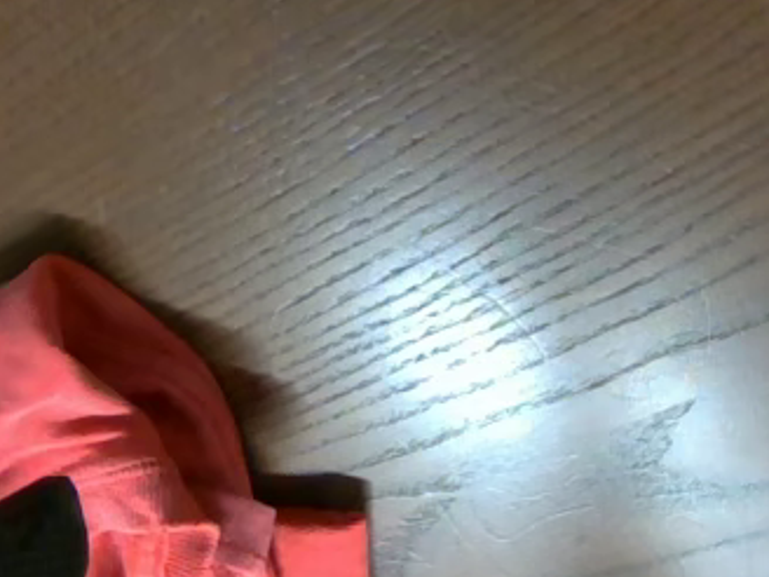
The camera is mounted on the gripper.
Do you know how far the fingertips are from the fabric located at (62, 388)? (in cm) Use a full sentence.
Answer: The fabric located at (62, 388) lies roughly 12.8 cm from the fingertips.
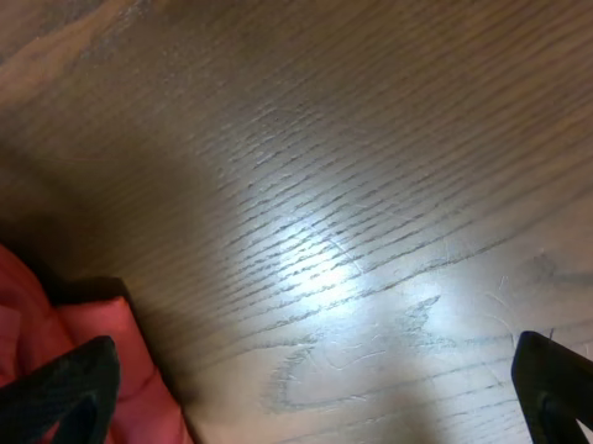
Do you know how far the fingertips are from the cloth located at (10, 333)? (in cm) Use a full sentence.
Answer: The cloth located at (10, 333) lies roughly 17.4 cm from the fingertips.
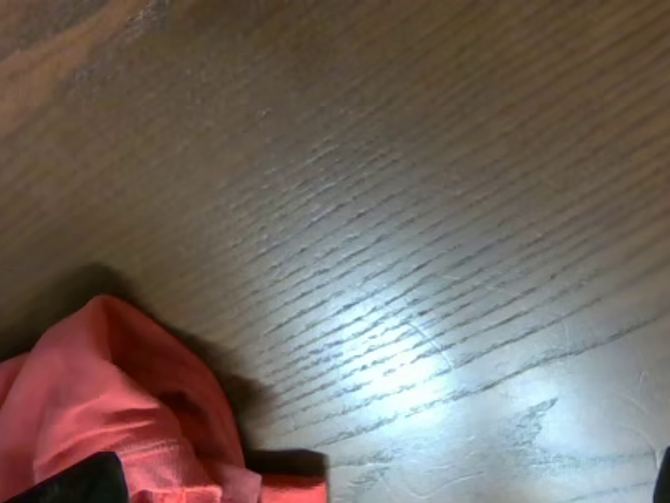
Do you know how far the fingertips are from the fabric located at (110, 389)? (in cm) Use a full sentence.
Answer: The fabric located at (110, 389) lies roughly 12.4 cm from the fingertips.
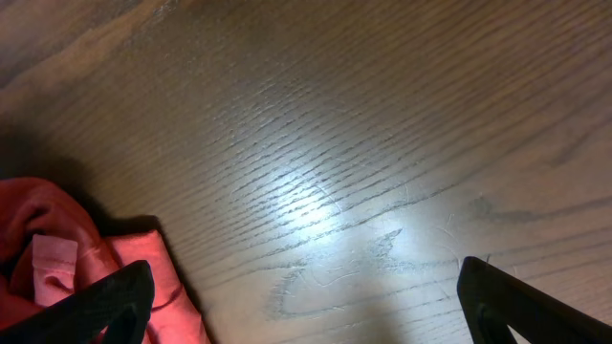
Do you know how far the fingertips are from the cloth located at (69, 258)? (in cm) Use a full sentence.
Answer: The cloth located at (69, 258) lies roughly 17.7 cm from the fingertips.
